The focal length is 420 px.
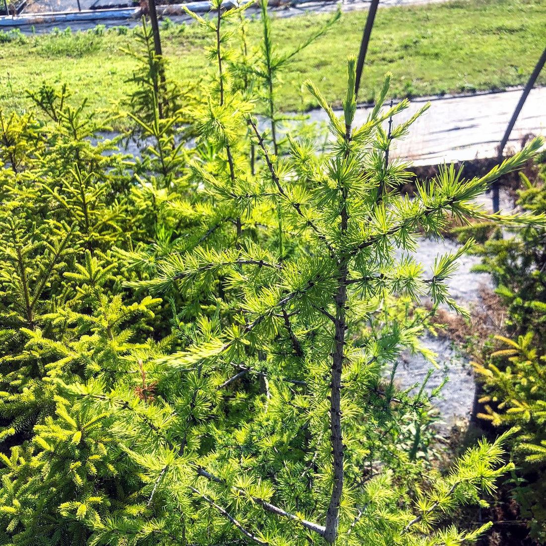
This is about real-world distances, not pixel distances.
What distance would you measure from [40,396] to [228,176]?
175 cm

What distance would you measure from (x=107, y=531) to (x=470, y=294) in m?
5.34

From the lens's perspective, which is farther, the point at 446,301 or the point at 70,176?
the point at 70,176

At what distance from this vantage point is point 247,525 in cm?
225

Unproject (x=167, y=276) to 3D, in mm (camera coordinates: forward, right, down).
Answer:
(1494, -373, 13)

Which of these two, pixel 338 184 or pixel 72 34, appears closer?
pixel 338 184

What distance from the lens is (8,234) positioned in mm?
3141

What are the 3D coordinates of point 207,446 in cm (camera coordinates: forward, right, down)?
(251, -39, 103)

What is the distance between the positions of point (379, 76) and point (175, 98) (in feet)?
23.4

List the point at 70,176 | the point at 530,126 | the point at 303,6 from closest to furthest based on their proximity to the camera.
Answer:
the point at 70,176 < the point at 530,126 < the point at 303,6

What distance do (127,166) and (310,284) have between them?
369cm

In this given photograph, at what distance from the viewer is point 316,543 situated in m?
1.80

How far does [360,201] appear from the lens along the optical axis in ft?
4.23

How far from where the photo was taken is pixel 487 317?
5457 millimetres

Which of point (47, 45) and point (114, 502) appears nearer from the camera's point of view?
point (114, 502)

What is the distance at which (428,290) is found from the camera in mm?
1239

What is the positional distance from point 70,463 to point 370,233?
6.44ft

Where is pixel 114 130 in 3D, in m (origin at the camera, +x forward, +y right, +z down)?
(8.94, -3.34, -3.00)

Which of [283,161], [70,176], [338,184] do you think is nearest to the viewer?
[338,184]

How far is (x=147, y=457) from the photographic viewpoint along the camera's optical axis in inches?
59.7

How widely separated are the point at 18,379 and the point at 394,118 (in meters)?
7.57

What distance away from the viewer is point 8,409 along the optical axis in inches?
98.3

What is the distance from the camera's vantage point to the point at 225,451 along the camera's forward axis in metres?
2.04
